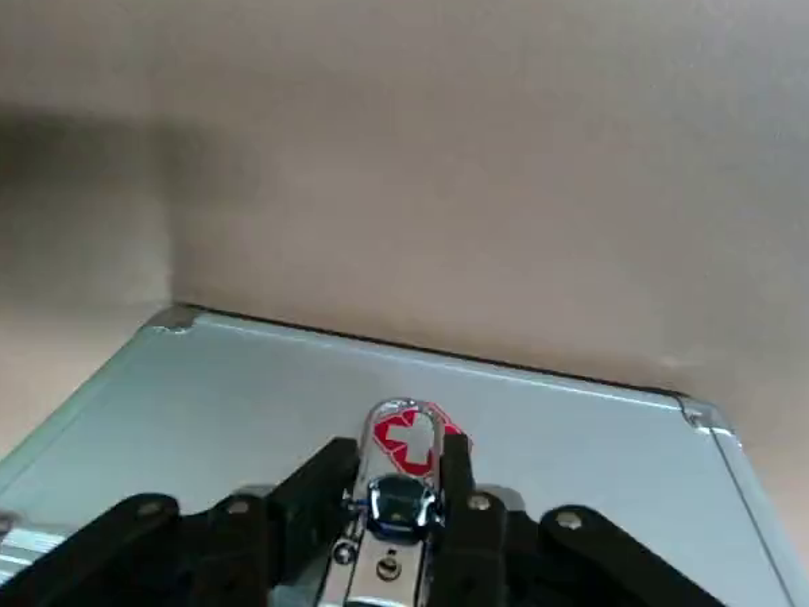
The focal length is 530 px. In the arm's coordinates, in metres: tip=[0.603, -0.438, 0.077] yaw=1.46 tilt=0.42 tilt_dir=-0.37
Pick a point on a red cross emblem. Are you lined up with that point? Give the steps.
Red cross emblem: at (406, 439)
Going straight down, the gripper lands at: (398, 460)
Error right in the picture ~ 0.001 m
Error up in the picture ~ -0.007 m (measured parallel to the ground, though from here the point appears above the landing spot)
Picture right, in the arm's axes = (cos(yaw), sin(yaw)) = (cos(1.46), sin(1.46)) = (0.111, 0.994)
Picture up, in the arm's axes = (-sin(yaw), cos(yaw)) = (-0.994, 0.111)
Move = error right * picture right + error up * picture up = 0.001 * (0.111, 0.994) + (-0.007) * (-0.994, 0.111) = (0.007, 0.000) m
Goal = tip + move = (0.603, -0.438) + (0.007, 0.000) = (0.610, -0.438) m
Distance to move = sqrt(0.007**2 + 0.000**2) = 0.007 m
Lined up (within 0.02 m)? 0.007 < 0.02, so yes
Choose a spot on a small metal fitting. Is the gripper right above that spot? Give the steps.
Small metal fitting: at (398, 479)
Going straight down, the gripper lands at: (398, 460)
Error right in the picture ~ 0.003 m
Error up in the picture ~ 0.008 m (measured parallel to the ground, though from here the point appears below the landing spot)
Picture right, in the arm's axes = (cos(yaw), sin(yaw)) = (cos(1.46), sin(1.46)) = (0.111, 0.994)
Picture up, in the arm's axes = (-sin(yaw), cos(yaw)) = (-0.994, 0.111)
Move = error right * picture right + error up * picture up = 0.003 * (0.111, 0.994) + 0.008 * (-0.994, 0.111) = (-0.008, 0.004) m
Goal = tip + move = (0.603, -0.438) + (-0.008, 0.004) = (0.595, -0.434) m
Distance to move = sqrt((-0.008)**2 + 0.004**2) = 0.009 m
Lined up (within 0.02 m)? 0.009 < 0.02, so yes
